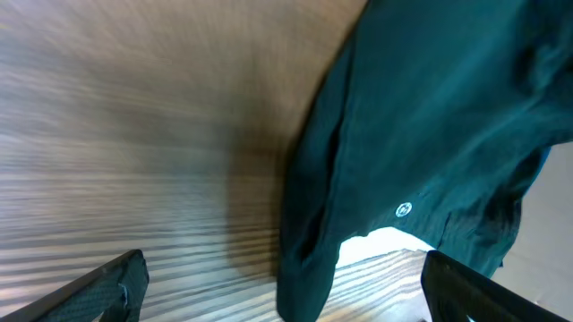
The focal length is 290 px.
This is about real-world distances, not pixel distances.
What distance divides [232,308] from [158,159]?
0.359 ft

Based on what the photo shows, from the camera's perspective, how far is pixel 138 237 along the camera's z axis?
129mm

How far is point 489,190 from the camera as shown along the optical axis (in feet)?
1.307

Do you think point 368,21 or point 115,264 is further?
point 368,21

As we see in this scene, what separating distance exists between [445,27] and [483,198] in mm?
294

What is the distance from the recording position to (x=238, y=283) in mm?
178

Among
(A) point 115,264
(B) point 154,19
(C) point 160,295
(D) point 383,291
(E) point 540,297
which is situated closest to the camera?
(A) point 115,264

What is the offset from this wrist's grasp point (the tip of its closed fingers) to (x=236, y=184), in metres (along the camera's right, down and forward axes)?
(-0.026, -0.021, 0.061)

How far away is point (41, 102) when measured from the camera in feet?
0.311

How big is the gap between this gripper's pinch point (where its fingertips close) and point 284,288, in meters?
0.103

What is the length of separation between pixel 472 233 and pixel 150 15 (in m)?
0.448

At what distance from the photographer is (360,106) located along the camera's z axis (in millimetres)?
182

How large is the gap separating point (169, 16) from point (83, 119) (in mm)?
50

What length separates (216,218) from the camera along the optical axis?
154 mm

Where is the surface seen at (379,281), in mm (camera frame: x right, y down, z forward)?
(101, 131, 317)

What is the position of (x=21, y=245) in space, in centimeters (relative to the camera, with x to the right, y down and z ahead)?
(-9.4, 3.0, 10.2)

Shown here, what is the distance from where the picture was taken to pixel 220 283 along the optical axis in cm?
16.8

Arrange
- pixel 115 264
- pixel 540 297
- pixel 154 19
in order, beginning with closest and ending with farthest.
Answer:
1. pixel 115 264
2. pixel 154 19
3. pixel 540 297

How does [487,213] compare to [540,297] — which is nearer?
[487,213]

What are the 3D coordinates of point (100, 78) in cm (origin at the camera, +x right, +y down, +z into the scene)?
(-6.7, -3.0, 10.3)

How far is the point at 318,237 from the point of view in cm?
17.9

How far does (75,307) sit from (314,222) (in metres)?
0.131

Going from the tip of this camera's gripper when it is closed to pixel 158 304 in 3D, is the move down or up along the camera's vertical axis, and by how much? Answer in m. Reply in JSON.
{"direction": "down", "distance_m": 0.038}

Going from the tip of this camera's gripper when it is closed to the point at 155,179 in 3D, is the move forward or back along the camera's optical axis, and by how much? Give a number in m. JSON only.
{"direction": "forward", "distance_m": 0.031}

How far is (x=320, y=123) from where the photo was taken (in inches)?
6.90

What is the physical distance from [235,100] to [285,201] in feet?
0.237
